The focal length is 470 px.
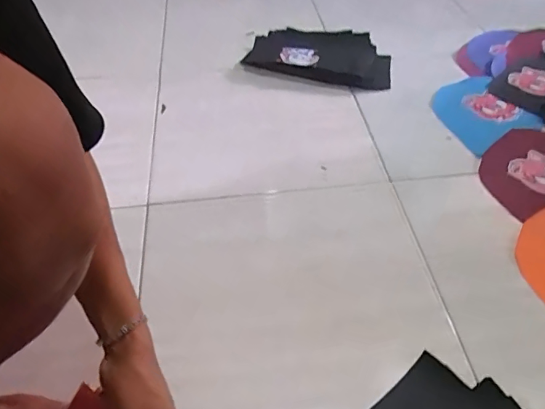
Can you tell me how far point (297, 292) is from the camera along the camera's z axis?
62.7 centimetres

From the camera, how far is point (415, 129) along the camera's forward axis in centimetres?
83.0

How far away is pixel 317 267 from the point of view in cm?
65.3

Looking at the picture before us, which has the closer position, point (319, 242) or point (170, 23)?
point (319, 242)

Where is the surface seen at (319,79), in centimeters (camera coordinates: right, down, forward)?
(9.3, -24.9, 92.4)

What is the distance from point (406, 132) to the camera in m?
0.84

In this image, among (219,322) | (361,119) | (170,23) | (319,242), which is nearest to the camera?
(219,322)

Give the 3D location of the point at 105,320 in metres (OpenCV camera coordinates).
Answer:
(-0.151, 0.106, 0.431)

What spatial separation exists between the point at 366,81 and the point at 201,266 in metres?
0.49

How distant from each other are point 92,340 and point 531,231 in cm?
61.9

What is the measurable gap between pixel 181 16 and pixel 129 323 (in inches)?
32.66

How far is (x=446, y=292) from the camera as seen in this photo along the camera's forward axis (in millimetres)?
622

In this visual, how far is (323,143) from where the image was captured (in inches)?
32.81

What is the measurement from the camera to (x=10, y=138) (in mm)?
229

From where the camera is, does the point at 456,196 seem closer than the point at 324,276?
No

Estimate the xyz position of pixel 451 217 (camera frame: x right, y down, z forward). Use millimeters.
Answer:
(274, 19, 705)

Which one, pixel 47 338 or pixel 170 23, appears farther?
pixel 170 23

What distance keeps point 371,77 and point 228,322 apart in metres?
0.56

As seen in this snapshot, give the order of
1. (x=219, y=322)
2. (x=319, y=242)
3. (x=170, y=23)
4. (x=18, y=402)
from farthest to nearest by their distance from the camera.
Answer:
(x=170, y=23) → (x=319, y=242) → (x=219, y=322) → (x=18, y=402)

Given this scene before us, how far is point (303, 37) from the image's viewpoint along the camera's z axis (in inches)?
40.43

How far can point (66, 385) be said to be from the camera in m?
0.59

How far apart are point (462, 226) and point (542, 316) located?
0.568 ft

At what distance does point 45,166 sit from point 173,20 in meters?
0.91
